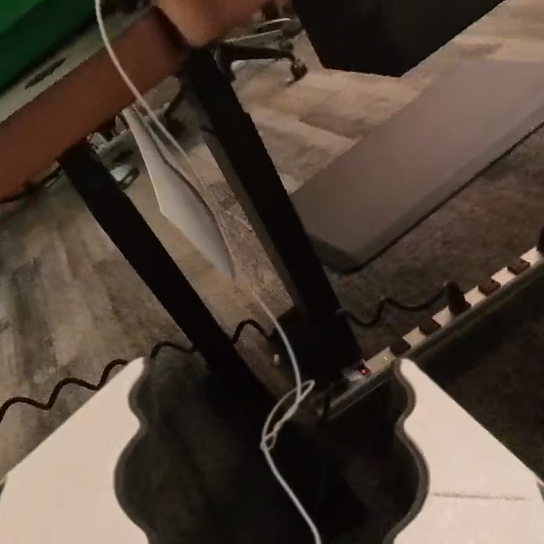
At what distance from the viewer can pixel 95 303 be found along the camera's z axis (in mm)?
1816

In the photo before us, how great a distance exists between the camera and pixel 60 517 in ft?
0.259

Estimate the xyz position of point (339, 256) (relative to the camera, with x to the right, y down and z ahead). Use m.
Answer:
(0.162, -0.015, 1.347)

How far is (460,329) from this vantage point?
979mm

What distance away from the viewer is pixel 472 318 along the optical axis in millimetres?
981

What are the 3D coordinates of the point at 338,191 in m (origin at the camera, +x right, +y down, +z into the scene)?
(0.181, -0.185, 1.584)

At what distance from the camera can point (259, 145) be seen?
0.777m

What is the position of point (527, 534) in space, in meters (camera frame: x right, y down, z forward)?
(0.038, 0.039, 0.074)

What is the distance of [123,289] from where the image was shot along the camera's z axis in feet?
5.884

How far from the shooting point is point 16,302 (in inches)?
84.60

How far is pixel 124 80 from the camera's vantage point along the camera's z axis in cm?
37.5

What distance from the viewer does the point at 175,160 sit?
43.30 inches
